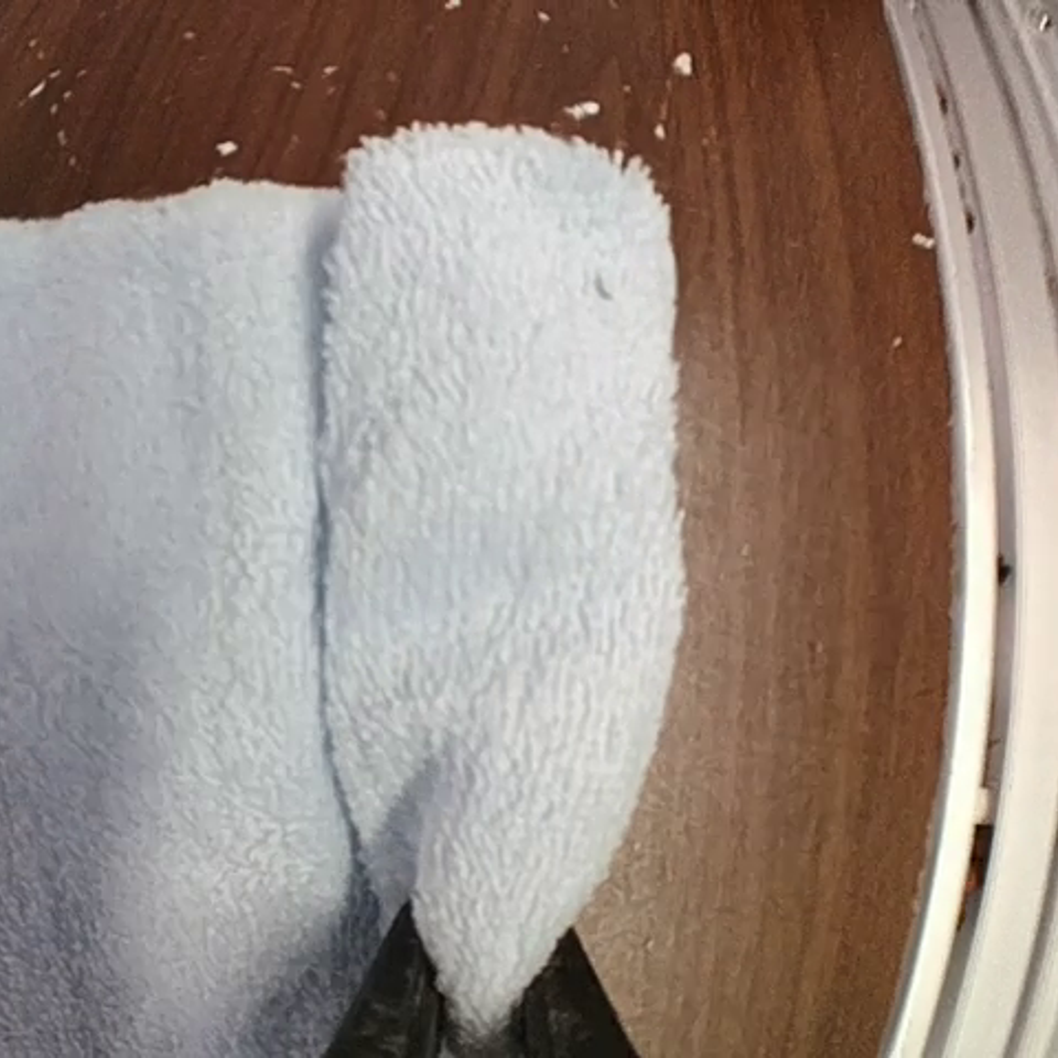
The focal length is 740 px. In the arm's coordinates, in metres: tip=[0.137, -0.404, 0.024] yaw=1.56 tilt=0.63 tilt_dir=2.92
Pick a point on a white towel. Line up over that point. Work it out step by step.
White towel: pixel (206, 616)
Spot straight below the gripper: (481, 935)
Gap right in the image: about -0.035 m
Gap up in the image: about 0.043 m
Image right, in the arm's axes = (cos(yaw), sin(yaw)) = (cos(1.56), sin(1.56)) = (0.011, 1.000)
Image up, in the arm's axes = (-sin(yaw), cos(yaw)) = (-1.000, 0.011)
Move = gap right * image right + gap up * image up = -0.035 * (0.011, 1.000) + 0.043 * (-1.000, 0.011) = (-0.043, -0.035) m
New position = tip + move = (0.137, -0.404) + (-0.043, -0.035) = (0.094, -0.439) m
Length of the move = sqrt((-0.043)^2 + (-0.035)^2) = 0.055 m
Lined up already (within 0.02 m)? 0.055 >= 0.02, so no
